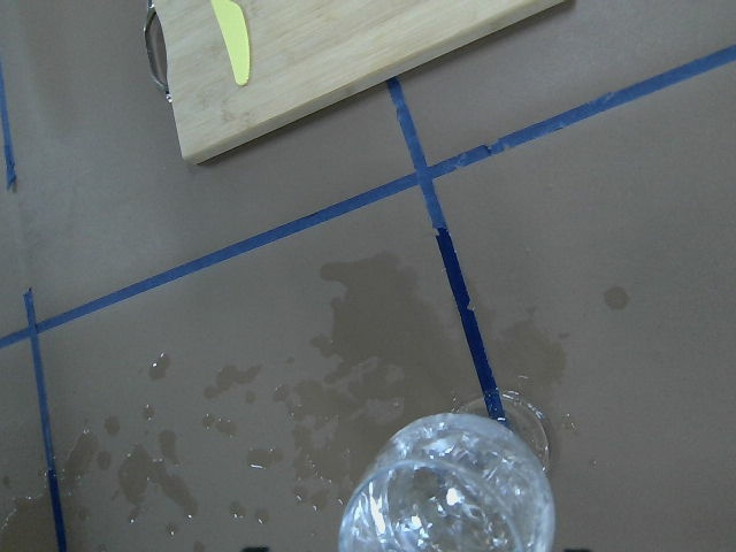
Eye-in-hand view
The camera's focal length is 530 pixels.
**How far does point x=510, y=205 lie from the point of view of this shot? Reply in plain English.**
From the viewpoint of this photo, point x=510, y=205 is 37.2 cm away.

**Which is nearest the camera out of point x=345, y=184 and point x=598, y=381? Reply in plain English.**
Between point x=345, y=184 and point x=598, y=381, the one more in the foreground is point x=598, y=381.

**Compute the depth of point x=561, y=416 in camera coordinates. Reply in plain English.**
From where the picture was taken, point x=561, y=416 is about 34.5 cm away.

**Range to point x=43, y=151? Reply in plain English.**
The z-distance from the camera to point x=43, y=151 is 53.4 cm.

